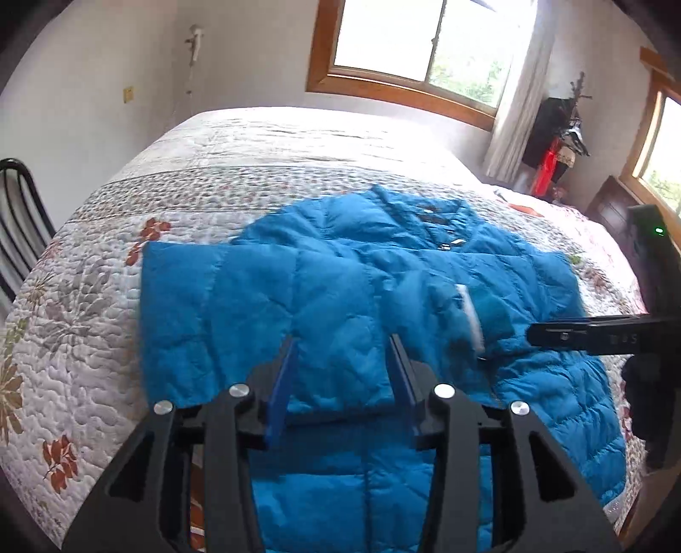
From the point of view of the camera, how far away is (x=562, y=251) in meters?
0.480

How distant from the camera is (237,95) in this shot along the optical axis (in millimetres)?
1314

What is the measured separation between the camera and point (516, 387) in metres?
0.194

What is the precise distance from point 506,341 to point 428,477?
0.488ft

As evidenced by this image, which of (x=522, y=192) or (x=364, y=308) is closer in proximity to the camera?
(x=364, y=308)

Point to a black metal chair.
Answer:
(17,213)

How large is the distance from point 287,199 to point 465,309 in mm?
303

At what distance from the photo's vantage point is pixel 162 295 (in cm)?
18.2

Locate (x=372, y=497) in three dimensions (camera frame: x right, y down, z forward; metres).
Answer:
(0.021, 0.146, 0.129)

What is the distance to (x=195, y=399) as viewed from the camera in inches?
5.42

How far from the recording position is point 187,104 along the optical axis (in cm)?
122.1

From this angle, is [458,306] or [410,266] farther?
[410,266]

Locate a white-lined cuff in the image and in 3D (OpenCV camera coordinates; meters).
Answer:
[470,315], at (0.111, 0.031, 0.205)

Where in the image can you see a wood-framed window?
(426, 47)

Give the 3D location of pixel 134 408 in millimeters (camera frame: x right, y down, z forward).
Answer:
(-184, 114, 155)

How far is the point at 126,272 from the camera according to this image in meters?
0.252

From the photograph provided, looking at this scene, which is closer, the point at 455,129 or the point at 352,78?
the point at 352,78

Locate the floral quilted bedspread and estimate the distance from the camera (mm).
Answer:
(192, 170), 440 mm

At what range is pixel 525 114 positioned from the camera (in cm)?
133.1

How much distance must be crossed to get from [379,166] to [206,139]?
1.619 feet

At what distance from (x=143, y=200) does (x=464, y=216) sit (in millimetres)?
565

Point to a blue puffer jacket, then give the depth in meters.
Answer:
[341,277], 0.213 meters
